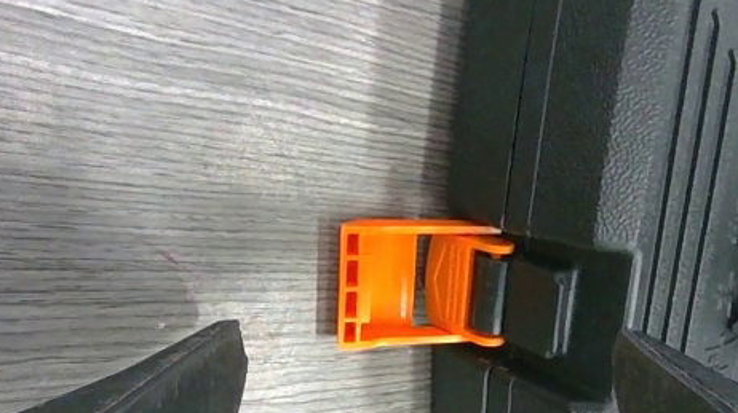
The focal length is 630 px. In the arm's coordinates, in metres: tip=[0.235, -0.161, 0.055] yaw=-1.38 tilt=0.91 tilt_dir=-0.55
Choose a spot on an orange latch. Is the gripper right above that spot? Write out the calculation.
Orange latch: pixel (377, 247)
Going straight down, the gripper lands at: (343, 301)
Error right in the picture ≈ 0.013 m
Error up in the picture ≈ 0.014 m
Picture right, in the arm's axes = (cos(yaw), sin(yaw)) = (cos(-1.38), sin(-1.38)) = (0.190, -0.982)
Picture up, in the arm's axes = (-sin(yaw), cos(yaw)) = (0.982, 0.190)
Move = error right · picture right + error up · picture up = 0.013 · (0.190, -0.982) + 0.014 · (0.982, 0.190) = (0.016, -0.010) m
Target = tip + move = (0.235, -0.161) + (0.016, -0.010) = (0.251, -0.171) m
Distance to move = √(0.016² + (-0.010)²) = 0.019 m
Lined up (within 0.02 m)? 0.019 < 0.02, so yes
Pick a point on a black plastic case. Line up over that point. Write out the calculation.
Black plastic case: pixel (665, 32)
Going straight down, the gripper lands at: (343, 301)
Error right in the picture ≈ 0.054 m
Error up in the picture ≈ 0.072 m
Picture right, in the arm's axes = (cos(yaw), sin(yaw)) = (cos(-1.38), sin(-1.38)) = (0.190, -0.982)
Picture up, in the arm's axes = (-sin(yaw), cos(yaw)) = (0.982, 0.190)
Move = error right · picture right + error up · picture up = 0.054 · (0.190, -0.982) + 0.072 · (0.982, 0.190) = (0.081, -0.039) m
Target = tip + move = (0.235, -0.161) + (0.081, -0.039) = (0.316, -0.200) m
Distance to move = √(0.081² + (-0.039)²) = 0.090 m
Lined up before moving (within 0.02 m)? 0.090 ≥ 0.02, so no
